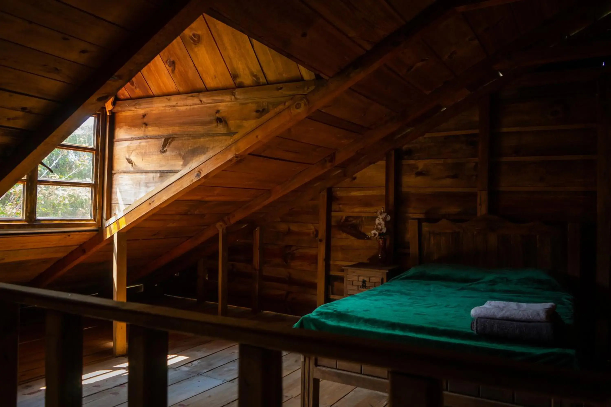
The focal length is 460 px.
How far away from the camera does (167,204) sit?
3406 millimetres

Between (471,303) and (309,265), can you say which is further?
(309,265)

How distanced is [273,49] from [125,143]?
199 centimetres

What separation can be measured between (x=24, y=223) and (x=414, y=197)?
3308 mm

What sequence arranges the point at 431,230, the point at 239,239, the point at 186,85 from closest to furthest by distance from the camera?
the point at 186,85 < the point at 431,230 < the point at 239,239

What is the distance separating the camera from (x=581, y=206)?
12.0 feet

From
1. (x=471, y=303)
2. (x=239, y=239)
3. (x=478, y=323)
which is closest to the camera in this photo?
(x=478, y=323)

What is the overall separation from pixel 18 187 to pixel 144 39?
261cm

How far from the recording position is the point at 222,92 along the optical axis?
309cm

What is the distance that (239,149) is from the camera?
2.92 metres

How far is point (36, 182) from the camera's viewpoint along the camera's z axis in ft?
12.2

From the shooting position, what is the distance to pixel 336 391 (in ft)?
9.96

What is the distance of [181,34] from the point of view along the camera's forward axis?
312 cm

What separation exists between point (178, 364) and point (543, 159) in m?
3.32

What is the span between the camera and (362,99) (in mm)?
3053

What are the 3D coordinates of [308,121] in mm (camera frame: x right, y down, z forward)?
(19, -532, 3012)

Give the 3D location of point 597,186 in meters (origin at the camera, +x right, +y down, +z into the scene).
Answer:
(2.23, -0.13, 3.53)

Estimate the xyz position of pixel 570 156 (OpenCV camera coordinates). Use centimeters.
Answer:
(211, -37, 367)

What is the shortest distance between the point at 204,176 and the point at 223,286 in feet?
6.27

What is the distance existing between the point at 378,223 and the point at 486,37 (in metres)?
1.91

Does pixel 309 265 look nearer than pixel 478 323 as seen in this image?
No

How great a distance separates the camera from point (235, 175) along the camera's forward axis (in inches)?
135

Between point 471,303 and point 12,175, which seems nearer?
point 12,175
